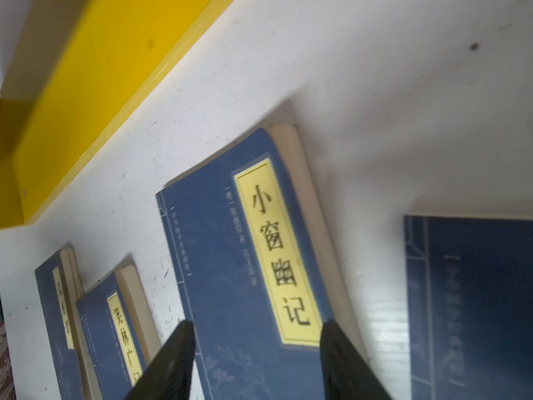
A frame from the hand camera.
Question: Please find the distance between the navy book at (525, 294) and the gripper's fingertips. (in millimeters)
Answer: ~93 mm

